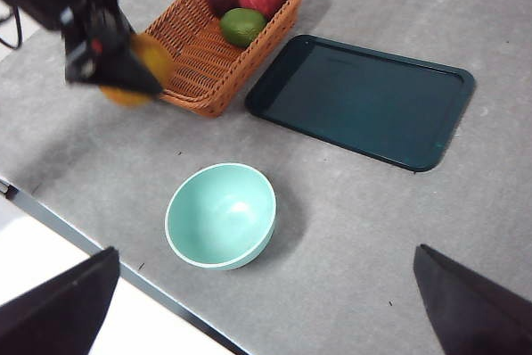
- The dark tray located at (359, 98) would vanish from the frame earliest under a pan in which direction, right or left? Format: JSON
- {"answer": "left"}
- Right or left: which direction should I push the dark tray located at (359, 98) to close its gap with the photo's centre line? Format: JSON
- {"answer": "left"}
